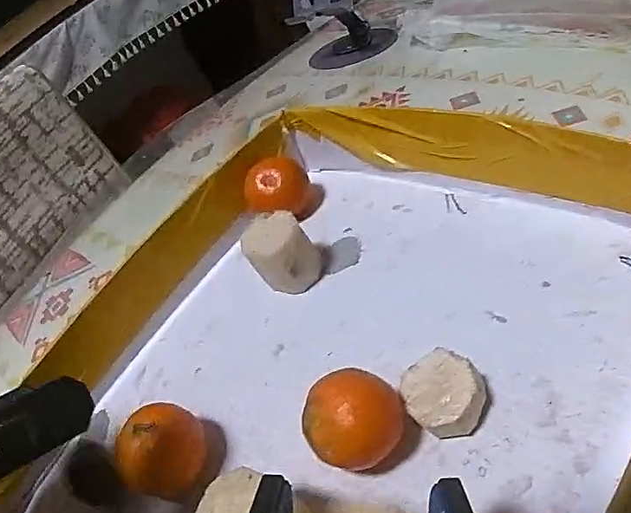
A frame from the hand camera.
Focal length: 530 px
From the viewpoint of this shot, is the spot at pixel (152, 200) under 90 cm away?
yes
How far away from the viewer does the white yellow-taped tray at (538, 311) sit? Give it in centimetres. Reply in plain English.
Looks like 18.6 cm.
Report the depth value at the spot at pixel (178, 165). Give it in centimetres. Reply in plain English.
About 42.0 cm from the camera.
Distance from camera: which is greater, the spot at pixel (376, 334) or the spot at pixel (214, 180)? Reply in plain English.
The spot at pixel (214, 180) is more distant.
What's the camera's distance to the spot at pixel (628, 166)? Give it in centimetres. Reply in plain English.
Depth: 18.0 cm.
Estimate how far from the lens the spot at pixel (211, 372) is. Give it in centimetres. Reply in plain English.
It's roughly 23.1 cm from the lens.
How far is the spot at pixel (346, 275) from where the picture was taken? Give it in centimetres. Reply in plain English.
Roughly 24.2 cm.
